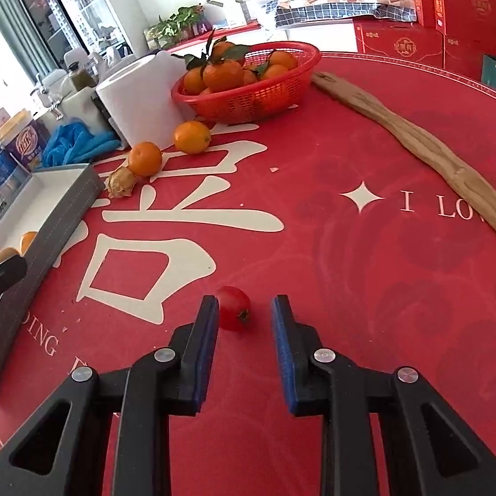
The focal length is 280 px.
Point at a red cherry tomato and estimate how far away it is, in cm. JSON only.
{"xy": [235, 306], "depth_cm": 13.2}
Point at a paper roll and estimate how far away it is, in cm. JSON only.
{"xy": [139, 103], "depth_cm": 24.6}
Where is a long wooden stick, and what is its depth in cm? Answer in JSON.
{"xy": [460, 176], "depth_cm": 14.4}
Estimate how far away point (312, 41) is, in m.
1.181
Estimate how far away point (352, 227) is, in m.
0.160
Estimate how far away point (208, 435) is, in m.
0.110
